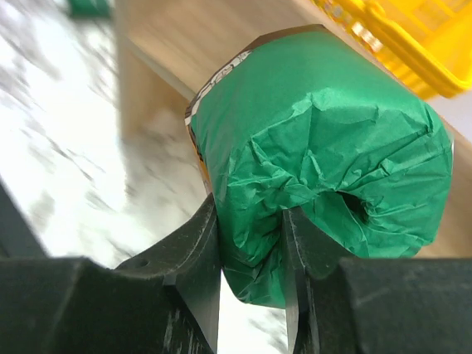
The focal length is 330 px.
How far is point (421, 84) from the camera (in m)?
0.40
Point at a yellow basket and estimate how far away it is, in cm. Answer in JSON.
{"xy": [426, 13], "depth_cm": 61.3}
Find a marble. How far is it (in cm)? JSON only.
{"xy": [98, 196], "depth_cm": 41.1}
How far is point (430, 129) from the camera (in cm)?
11.7
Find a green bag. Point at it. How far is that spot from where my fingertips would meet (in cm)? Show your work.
Where the fingertips would meet: at (254, 199), depth ~ 14.9 cm
Green bag: at (299, 123), depth ~ 10.7 cm
Ahead = object depth - fingertip depth = 10.7 - 14.9 = -4.2 cm
Right of the fingertips ~ 1.7 cm
Down from the fingertips ~ -3.0 cm
Distance = sqrt(ahead**2 + right**2 + down**2) = sqrt((-4.2)**2 + 1.7**2 + (-3.0)**2) = 5.4 cm
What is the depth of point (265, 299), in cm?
13.1
